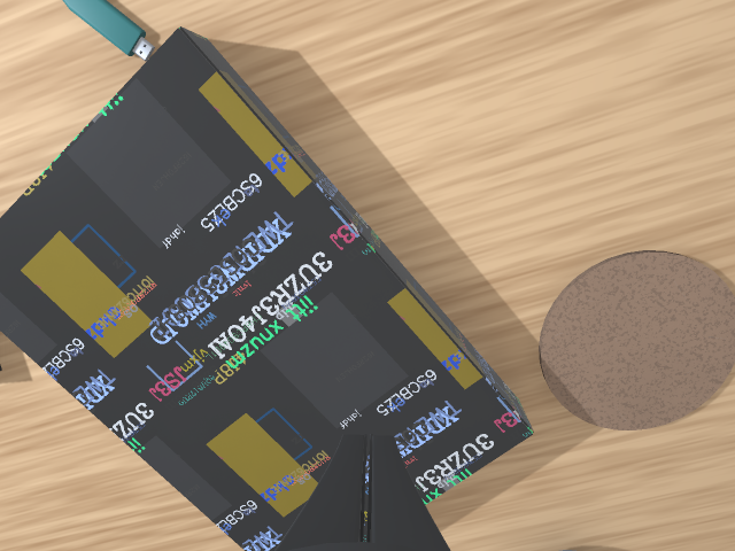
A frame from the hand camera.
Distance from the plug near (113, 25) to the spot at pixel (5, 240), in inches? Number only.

4.4

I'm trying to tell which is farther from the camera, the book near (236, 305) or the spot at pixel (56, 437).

spot at pixel (56, 437)

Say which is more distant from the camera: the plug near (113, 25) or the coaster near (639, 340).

coaster

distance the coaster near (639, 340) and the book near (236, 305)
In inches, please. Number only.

8.2

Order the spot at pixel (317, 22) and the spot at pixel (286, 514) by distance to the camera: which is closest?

spot at pixel (317, 22)

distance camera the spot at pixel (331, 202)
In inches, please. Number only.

8.8

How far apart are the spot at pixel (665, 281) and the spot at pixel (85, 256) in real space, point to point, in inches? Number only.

11.2

